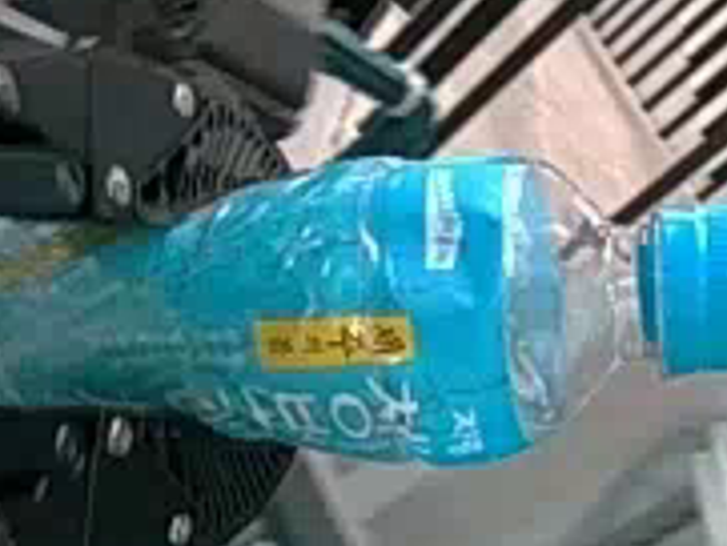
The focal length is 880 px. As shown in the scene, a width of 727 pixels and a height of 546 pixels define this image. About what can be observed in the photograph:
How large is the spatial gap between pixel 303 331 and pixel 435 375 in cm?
1.9

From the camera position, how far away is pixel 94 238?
151 mm

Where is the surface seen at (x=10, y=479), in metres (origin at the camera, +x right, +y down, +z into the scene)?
(-0.045, 0.028, 0.128)

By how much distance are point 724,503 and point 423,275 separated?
202 millimetres

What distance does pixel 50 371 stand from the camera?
15.3cm

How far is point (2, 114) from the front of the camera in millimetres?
131

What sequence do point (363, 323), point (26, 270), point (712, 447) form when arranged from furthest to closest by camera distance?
1. point (712, 447)
2. point (26, 270)
3. point (363, 323)

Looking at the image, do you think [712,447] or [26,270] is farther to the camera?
[712,447]

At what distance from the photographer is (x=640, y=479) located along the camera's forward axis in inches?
13.27

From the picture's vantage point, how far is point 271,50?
22.8cm

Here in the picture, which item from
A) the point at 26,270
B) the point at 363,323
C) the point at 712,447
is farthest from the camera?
the point at 712,447

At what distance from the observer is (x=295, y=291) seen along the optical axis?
0.122 meters

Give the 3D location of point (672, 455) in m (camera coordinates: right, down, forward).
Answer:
(0.121, 0.073, 0.327)

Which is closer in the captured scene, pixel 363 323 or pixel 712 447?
pixel 363 323

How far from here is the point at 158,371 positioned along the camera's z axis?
140 mm

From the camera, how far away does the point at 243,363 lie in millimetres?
129

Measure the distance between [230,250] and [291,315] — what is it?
1.5 cm

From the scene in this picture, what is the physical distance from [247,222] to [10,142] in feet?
0.114

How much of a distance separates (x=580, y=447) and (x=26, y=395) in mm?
226

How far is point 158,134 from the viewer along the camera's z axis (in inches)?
5.96

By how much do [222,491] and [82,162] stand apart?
58mm

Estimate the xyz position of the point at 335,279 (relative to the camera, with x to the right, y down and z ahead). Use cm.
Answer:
(-0.3, 0.1, 11.8)
